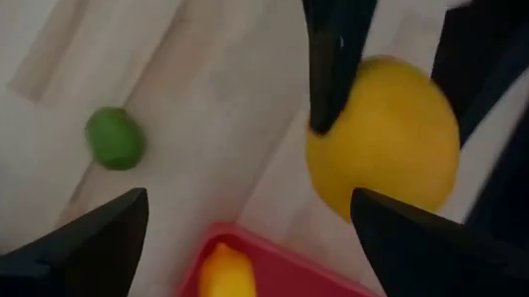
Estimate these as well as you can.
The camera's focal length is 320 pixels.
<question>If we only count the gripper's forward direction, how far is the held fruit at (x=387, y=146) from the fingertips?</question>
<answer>Approx. 1.5 cm</answer>
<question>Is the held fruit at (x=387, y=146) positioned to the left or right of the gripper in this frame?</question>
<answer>Right</answer>
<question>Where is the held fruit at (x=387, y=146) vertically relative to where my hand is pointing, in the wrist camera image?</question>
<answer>1.6 cm up</answer>
